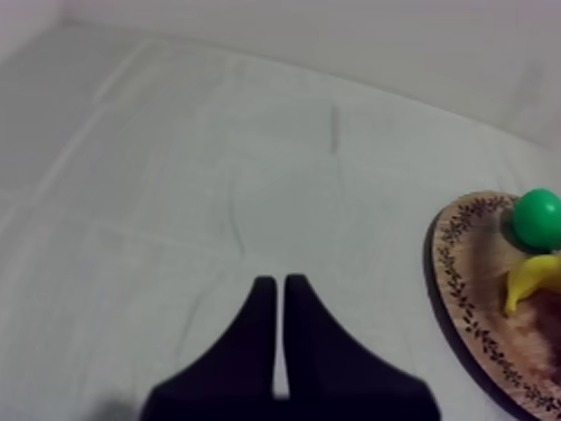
distance the board at (457, 280) and the banana at (548, 280)
a: 190 mm
b: 107 mm
b: 107 mm
Give me the direct distance from pixel (110, 272) to pixel (450, 43).
a: 550 mm
b: 959 mm
c: 315 mm
d: 181 mm
a: 550 mm
Which one is farther, camera-wise: the board at (457, 280) or pixel (445, 129)?
a: the board at (457, 280)
b: pixel (445, 129)
b: pixel (445, 129)
The banana at (548, 280) is how far from the camera?
a: 210 mm
b: 378 mm
c: 680 mm
d: 117 mm
b: 378 mm
The pear at (539, 216) is less than 200 mm from camera, true?
a: No
b: Yes
a: No
Looking at this photo, would you say pixel (418, 120) is nearer to the camera than pixel (460, 323)?
a: Yes
b: No
b: No
Length of the straight line joining the pear at (539, 216) and pixel (223, 359)?
a: 842 mm
b: 451 mm
b: 451 mm
